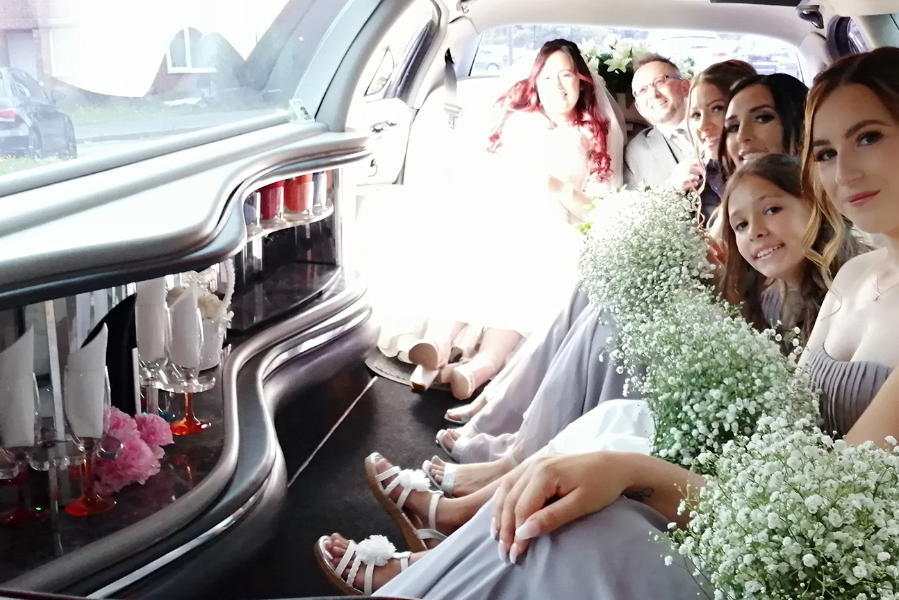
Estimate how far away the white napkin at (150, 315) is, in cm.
302.7
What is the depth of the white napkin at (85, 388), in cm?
259.8
